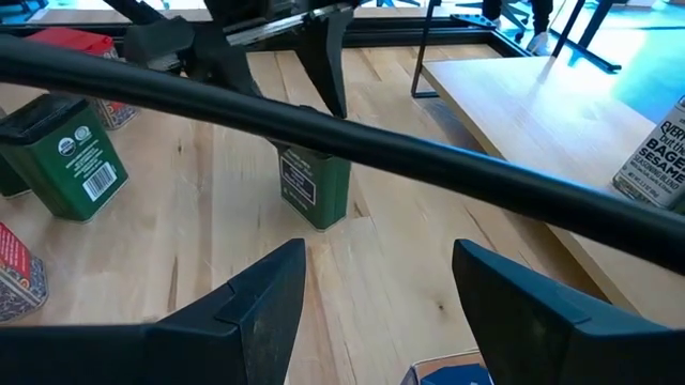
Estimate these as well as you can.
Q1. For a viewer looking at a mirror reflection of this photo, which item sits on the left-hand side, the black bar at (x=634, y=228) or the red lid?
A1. The black bar

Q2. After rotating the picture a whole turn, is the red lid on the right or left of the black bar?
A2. Left

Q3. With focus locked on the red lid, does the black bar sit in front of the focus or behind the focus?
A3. In front of the focus

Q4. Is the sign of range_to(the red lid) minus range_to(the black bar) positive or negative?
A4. Positive

